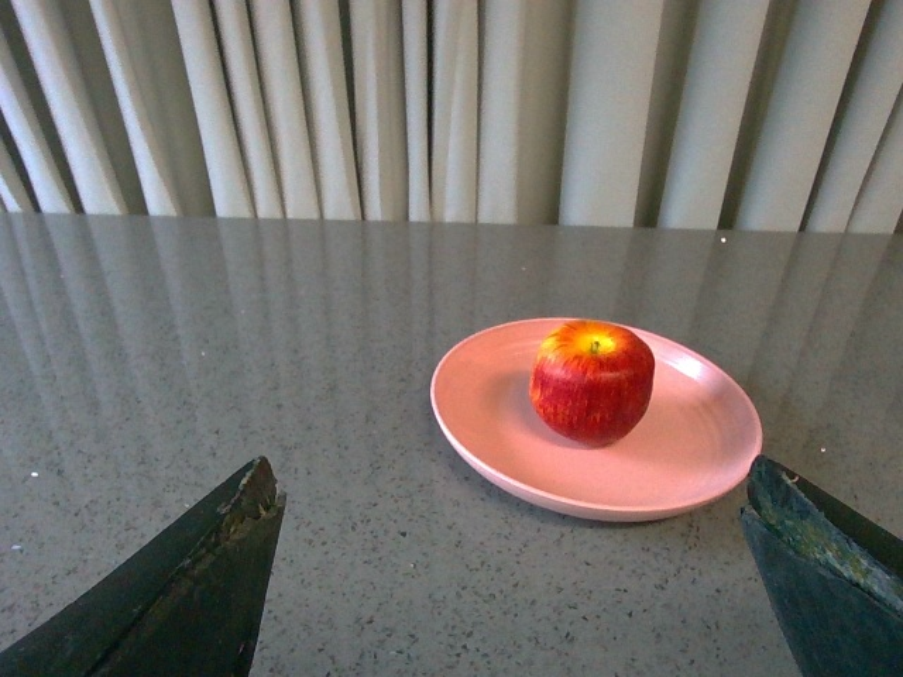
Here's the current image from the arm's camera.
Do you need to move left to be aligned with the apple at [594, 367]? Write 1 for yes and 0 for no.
0
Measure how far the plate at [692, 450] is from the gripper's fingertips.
0.267 metres
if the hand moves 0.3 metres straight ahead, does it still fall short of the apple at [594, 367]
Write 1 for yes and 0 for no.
0
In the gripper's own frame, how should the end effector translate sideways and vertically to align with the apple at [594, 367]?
0.069 metres right and 0.092 metres down
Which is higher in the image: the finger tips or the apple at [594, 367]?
the apple at [594, 367]
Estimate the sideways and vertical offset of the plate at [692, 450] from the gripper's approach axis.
0.133 metres right and 0.148 metres down
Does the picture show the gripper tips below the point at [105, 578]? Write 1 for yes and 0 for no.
0
